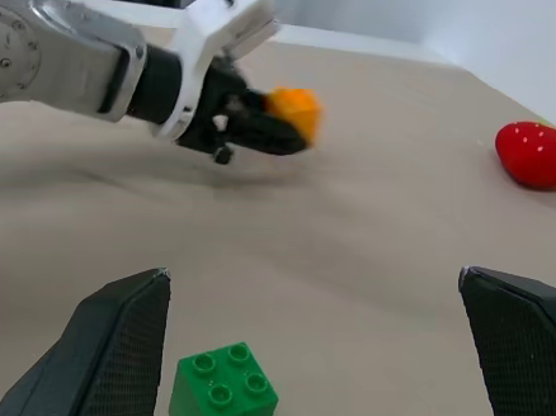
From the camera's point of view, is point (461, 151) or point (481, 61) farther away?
Point (481, 61)

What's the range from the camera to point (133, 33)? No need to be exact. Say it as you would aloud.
Thirty centimetres

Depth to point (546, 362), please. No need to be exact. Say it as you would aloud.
Seven centimetres

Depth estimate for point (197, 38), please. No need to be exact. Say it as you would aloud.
Thirty-two centimetres

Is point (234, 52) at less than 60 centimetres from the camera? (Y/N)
Y

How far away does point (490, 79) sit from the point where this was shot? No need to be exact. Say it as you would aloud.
Eighty-three centimetres

